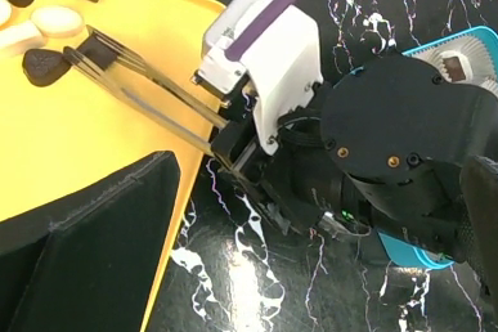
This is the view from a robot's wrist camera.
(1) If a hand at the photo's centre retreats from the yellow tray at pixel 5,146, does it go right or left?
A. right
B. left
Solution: A
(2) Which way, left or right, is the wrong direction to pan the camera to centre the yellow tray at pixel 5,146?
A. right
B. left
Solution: A
